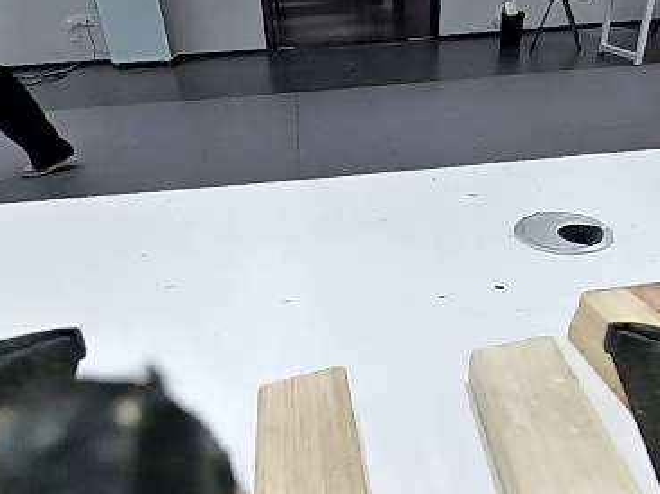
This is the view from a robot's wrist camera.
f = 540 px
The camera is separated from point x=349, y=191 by 0.42 m.
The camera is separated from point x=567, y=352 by 0.24 m.
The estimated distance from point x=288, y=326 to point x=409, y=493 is 0.12 m.
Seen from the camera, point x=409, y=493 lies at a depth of 0.19 m.
